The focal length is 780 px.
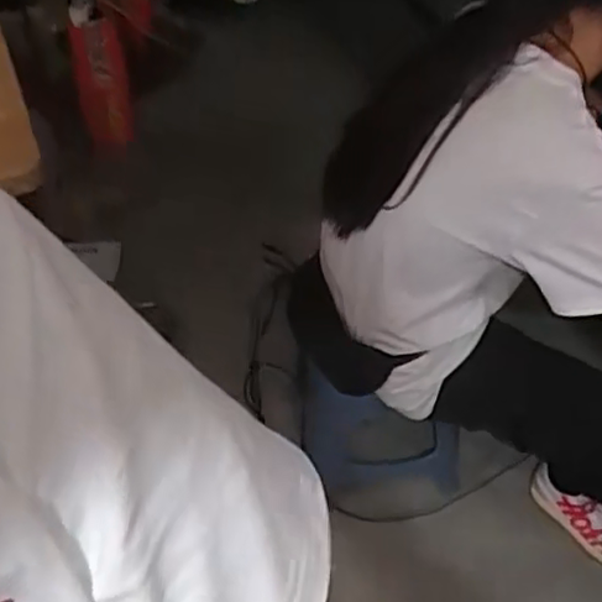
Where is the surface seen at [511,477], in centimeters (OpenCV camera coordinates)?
(39.4, 33.3, 147.4)

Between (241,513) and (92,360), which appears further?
(241,513)

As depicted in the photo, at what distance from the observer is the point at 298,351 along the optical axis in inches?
54.97

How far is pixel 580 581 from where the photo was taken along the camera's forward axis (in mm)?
1379

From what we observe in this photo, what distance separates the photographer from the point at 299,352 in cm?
139.4

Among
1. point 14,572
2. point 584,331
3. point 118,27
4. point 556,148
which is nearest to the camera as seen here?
point 14,572

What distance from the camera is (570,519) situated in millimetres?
1434

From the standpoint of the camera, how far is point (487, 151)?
931 mm

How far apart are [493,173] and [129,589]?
2.574 feet

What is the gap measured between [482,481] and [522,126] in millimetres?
715

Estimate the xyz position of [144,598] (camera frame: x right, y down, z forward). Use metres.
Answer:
(-0.049, 0.094, 0.243)

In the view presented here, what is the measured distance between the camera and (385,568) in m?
1.27

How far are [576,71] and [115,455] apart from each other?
0.92 m

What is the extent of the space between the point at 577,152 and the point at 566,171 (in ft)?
0.09

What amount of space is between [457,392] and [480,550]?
28.6cm

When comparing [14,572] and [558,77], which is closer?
[14,572]

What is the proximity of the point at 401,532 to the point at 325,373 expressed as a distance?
0.31 meters

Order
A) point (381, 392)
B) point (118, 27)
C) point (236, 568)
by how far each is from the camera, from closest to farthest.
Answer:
1. point (236, 568)
2. point (381, 392)
3. point (118, 27)

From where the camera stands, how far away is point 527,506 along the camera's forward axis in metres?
1.46

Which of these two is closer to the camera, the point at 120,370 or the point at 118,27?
the point at 120,370

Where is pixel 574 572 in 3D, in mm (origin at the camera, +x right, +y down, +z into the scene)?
(483, 482, 1391)

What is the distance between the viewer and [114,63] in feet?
7.06

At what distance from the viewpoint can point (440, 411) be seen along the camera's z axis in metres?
1.41
